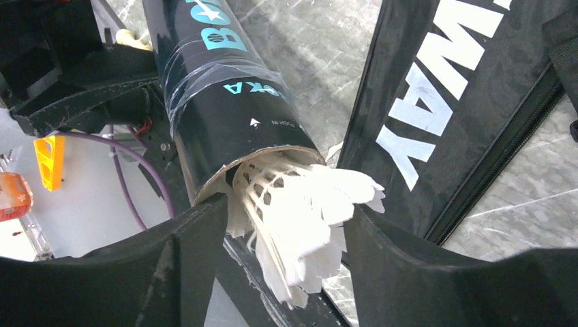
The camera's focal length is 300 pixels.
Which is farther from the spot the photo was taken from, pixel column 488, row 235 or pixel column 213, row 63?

The more distant is pixel column 488, row 235.

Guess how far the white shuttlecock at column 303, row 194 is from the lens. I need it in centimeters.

It's roughly 12.2 cm from the lens.

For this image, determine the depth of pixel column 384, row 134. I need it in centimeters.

I'd say 27.0 cm.

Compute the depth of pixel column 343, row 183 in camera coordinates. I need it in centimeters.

I'd estimate 12.5 cm.

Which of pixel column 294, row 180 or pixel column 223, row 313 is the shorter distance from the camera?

The closer one is pixel column 294, row 180.

